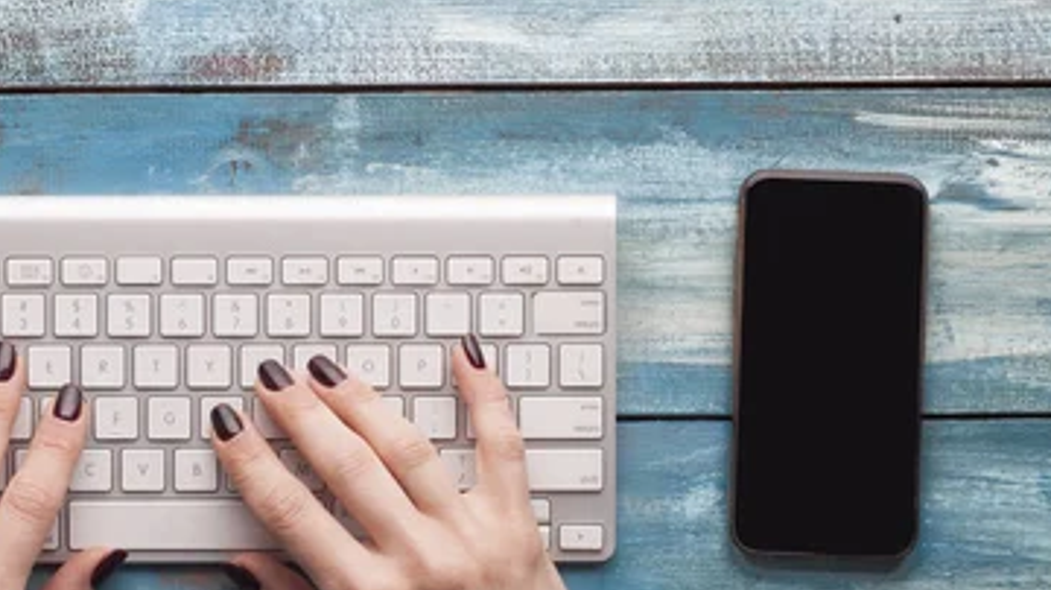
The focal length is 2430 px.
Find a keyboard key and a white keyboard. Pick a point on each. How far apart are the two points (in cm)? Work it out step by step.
Keyboard key: pixel (167, 524), depth ≈ 86.6 cm
White keyboard: pixel (226, 319), depth ≈ 86.4 cm
Offset in the image plane ≈ 7.6 cm
Depth offset = 86.6 - 86.4 = 0.2 cm
Distance = √(offset in the image plane² + depth offset²) = √(7.6² + 0.2²) = 7.6 cm
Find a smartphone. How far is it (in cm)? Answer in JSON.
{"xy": [827, 366], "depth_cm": 87.4}
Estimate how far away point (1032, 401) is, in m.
0.886
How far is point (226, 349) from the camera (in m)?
0.866
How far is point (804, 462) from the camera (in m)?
0.877
